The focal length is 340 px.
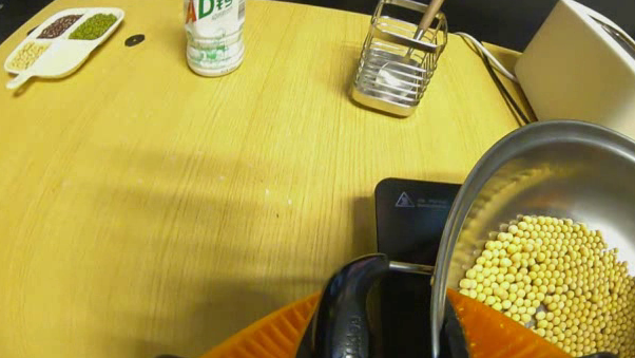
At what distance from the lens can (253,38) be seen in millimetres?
401

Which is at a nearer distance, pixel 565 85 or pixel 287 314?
pixel 287 314

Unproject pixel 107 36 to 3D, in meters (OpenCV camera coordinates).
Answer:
(-0.300, -0.200, 0.357)

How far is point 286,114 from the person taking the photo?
0.329m

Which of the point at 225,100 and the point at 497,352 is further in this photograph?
the point at 225,100

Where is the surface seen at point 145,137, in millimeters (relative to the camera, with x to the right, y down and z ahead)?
(-167, -38, 292)

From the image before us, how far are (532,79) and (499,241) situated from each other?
0.309m

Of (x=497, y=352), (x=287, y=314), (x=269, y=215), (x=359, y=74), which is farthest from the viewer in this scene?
(x=359, y=74)

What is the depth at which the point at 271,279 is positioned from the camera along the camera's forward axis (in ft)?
0.763

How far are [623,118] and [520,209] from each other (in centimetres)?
18.0

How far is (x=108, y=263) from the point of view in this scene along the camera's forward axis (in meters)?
0.219

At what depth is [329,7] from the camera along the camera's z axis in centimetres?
51.6

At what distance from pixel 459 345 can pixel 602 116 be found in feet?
1.048

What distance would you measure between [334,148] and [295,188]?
6.1 cm

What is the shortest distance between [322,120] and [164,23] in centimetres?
30.2

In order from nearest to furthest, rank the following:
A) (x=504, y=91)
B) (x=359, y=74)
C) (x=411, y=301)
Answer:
(x=411, y=301) → (x=359, y=74) → (x=504, y=91)

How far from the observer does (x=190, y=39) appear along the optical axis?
30.8 cm

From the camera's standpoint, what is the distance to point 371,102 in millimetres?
330

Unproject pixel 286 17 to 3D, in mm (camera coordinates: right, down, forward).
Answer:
(-55, -265, 444)

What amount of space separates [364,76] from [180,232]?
0.760 ft

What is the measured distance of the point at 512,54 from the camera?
0.474 meters

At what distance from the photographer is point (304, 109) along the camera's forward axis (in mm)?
336

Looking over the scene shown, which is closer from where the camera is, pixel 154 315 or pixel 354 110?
pixel 154 315
